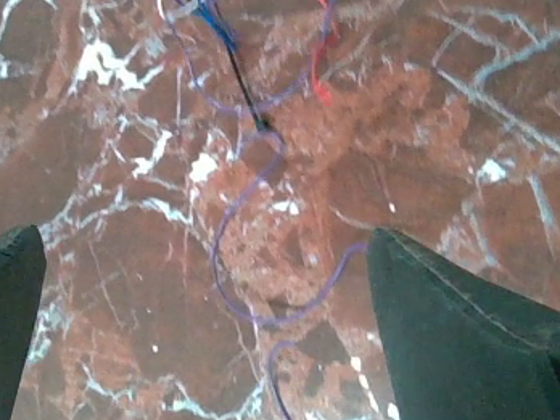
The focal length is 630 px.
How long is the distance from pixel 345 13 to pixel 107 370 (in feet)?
0.934

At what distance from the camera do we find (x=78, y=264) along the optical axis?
45.4cm

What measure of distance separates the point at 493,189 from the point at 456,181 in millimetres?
17

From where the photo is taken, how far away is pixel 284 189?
1.198ft

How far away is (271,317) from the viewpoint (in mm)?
369

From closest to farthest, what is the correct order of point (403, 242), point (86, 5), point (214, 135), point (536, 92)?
1. point (403, 242)
2. point (536, 92)
3. point (214, 135)
4. point (86, 5)

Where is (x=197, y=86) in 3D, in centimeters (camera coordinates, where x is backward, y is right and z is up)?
(-39.9, -5.4, 8.0)

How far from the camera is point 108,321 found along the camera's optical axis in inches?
17.21

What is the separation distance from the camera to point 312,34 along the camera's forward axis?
1.170ft

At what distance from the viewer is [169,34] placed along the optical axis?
411mm

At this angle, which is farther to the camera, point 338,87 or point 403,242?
point 338,87

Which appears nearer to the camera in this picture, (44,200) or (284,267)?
(284,267)

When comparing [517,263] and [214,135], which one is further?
[214,135]

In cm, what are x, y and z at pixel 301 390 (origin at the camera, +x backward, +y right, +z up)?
(-35.9, 1.1, -9.9)

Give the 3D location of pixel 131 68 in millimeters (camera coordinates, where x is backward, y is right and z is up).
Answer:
(-430, -105, 99)

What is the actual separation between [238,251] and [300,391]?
86mm

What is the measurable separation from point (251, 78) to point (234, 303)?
0.445 feet

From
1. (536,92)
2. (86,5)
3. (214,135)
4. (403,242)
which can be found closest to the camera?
(403,242)

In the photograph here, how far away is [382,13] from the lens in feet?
1.101

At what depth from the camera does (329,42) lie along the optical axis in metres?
0.351

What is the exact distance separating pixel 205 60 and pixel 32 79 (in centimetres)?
17.7

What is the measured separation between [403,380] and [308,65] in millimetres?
255

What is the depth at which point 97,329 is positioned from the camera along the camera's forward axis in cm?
44.3
